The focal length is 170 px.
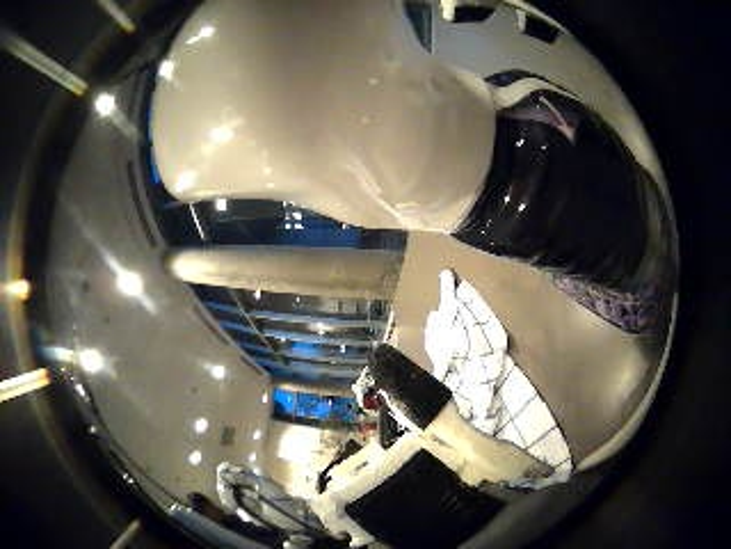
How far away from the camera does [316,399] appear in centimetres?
518.2

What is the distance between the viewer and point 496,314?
0.240 meters

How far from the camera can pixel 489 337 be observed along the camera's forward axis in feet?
0.749

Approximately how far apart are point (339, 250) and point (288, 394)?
6315 mm

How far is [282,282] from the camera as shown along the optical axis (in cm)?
187.7

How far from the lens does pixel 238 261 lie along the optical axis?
180.4 cm

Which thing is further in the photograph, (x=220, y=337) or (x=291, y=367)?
(x=291, y=367)

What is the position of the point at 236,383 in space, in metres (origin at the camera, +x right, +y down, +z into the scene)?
(-3.620, 3.169, 3.563)

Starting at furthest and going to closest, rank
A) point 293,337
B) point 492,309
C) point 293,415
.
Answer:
point 293,415
point 293,337
point 492,309

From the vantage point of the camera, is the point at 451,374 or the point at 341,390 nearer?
the point at 451,374

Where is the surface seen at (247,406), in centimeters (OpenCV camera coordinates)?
(-354.9, 410.2, 367.3)

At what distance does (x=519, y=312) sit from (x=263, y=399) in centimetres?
729.8

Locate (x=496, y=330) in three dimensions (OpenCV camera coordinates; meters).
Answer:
(0.208, 0.095, 0.223)

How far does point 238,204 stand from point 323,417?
677.0 centimetres

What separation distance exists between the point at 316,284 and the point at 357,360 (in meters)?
3.841

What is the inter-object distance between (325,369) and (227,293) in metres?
3.877

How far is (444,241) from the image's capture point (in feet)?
1.507

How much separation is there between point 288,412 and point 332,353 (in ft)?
10.800

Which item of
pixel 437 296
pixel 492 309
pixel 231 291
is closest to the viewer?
pixel 492 309

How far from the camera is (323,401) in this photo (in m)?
5.154

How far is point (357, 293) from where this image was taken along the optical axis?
1.976 metres

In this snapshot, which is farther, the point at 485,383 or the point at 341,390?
the point at 341,390

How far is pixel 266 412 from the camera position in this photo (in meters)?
4.435
